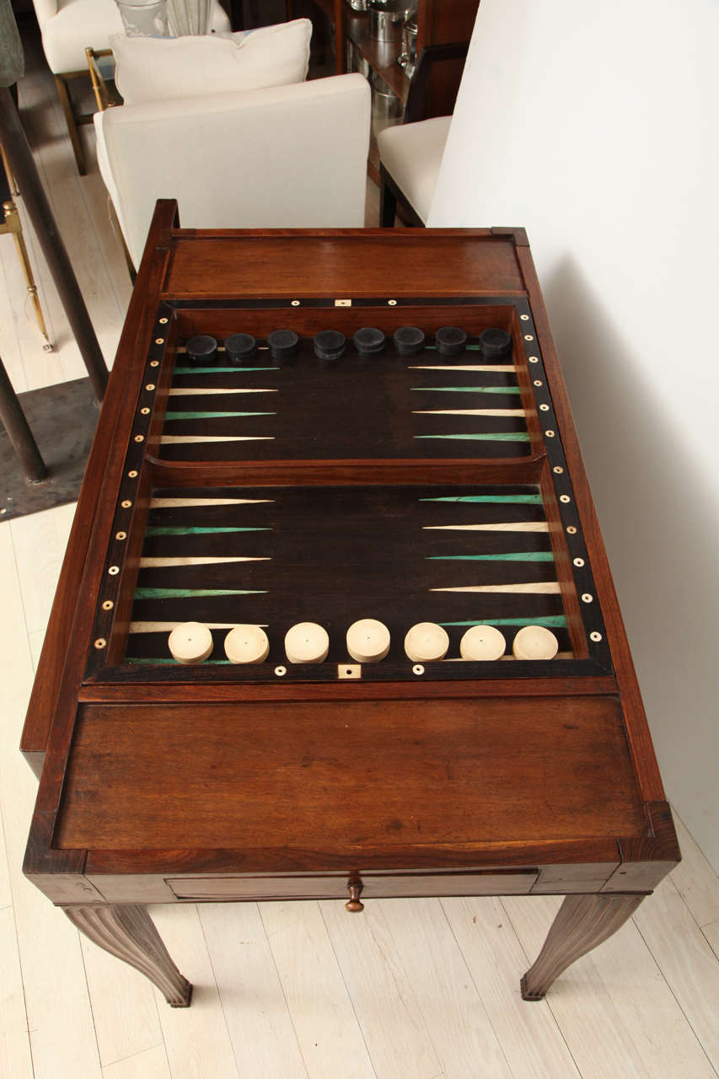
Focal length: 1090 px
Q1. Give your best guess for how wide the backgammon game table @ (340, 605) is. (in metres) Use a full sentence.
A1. Side to side, the width of the backgammon game table @ (340, 605) is about 0.719 metres.

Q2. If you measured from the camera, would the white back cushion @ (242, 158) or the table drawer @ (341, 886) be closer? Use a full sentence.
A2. Looking at the white back cushion @ (242, 158) and the table drawer @ (341, 886), the camera sits closer to the table drawer.

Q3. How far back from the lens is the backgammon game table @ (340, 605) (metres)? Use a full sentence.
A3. The camera is separated from the backgammon game table @ (340, 605) by 1.411 metres.

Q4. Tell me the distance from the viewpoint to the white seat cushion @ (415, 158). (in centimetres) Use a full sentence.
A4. The camera is separated from the white seat cushion @ (415, 158) by 237.7 centimetres.

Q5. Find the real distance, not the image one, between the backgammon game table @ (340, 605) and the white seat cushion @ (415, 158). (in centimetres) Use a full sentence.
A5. distance from the backgammon game table @ (340, 605) to the white seat cushion @ (415, 158) is roughly 133.7 centimetres

